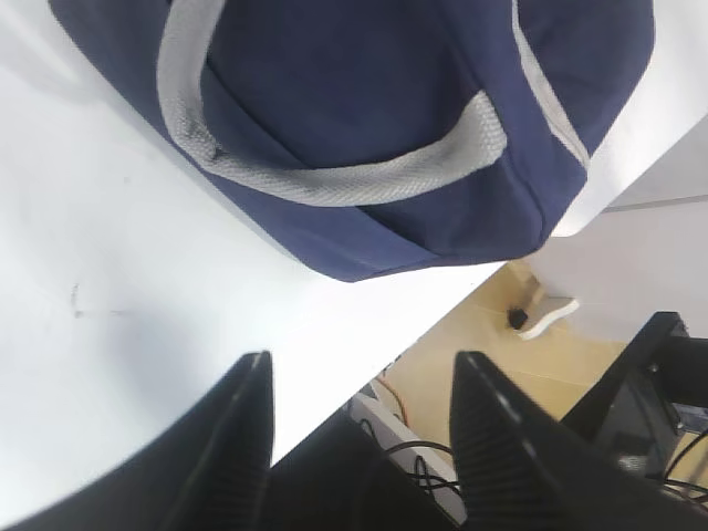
Please report the distance between the fingertips and the grey handle at pixel x=332, y=177. Answer in cm. Just the number.
Answer: 9.2
